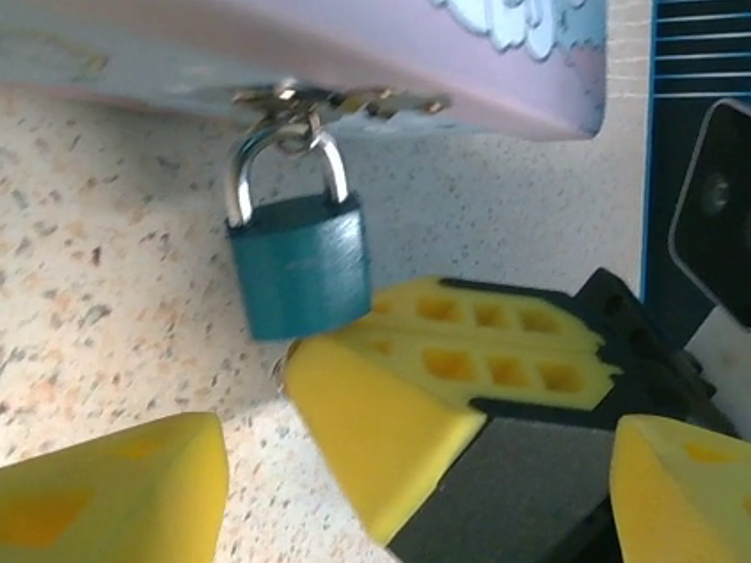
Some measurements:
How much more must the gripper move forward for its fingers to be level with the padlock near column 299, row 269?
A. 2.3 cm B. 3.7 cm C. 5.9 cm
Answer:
B
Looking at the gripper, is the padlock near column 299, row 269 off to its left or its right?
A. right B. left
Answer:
B
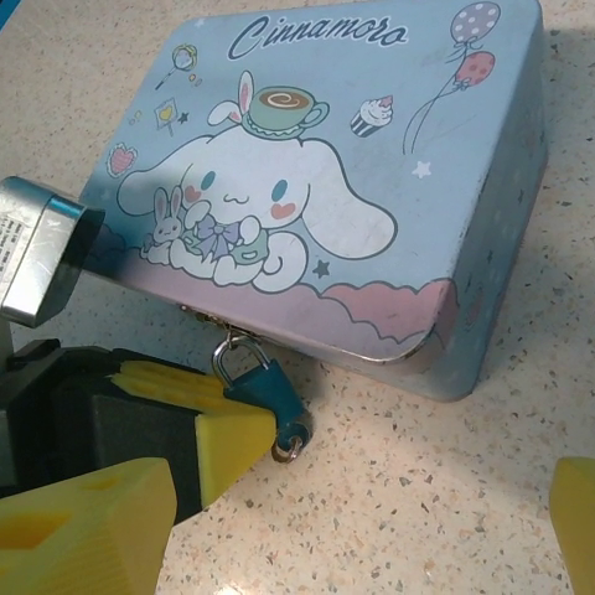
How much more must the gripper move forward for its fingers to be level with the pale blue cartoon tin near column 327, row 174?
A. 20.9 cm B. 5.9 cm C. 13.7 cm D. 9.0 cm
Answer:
D
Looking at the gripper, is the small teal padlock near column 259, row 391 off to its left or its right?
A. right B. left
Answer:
B
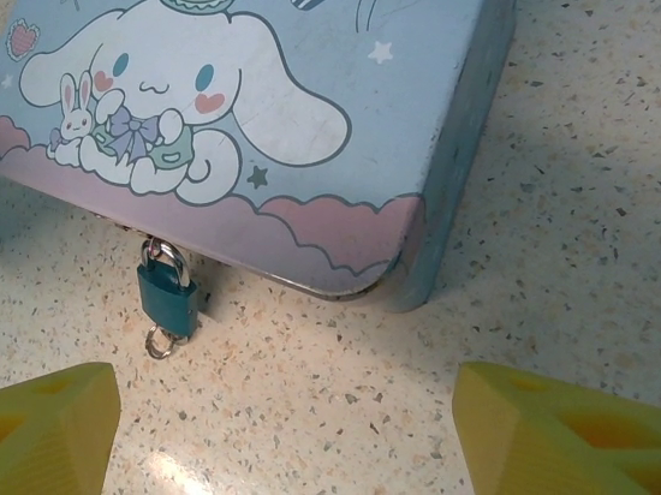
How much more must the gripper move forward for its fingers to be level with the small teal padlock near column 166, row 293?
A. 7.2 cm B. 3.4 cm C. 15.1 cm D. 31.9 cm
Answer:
A
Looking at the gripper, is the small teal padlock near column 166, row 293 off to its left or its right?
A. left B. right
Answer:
A
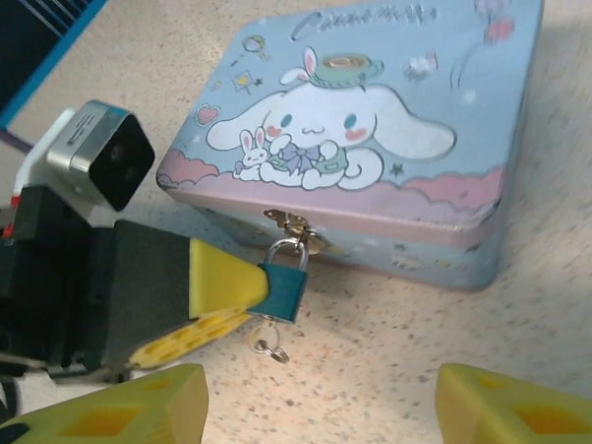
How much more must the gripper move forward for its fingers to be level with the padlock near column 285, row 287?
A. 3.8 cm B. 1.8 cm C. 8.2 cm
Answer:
C
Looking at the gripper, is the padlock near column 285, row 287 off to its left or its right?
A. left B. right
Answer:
A
